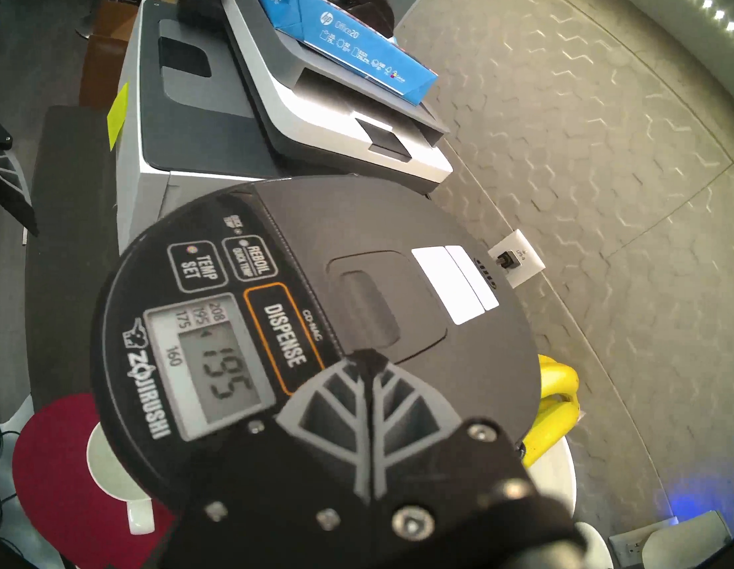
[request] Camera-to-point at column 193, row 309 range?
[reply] 4.3 inches
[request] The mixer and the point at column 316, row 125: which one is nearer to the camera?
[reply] mixer not visible
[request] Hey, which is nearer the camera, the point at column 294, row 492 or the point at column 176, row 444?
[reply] the point at column 294, row 492
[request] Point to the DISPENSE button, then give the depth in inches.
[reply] column 284, row 340, 4.7 inches
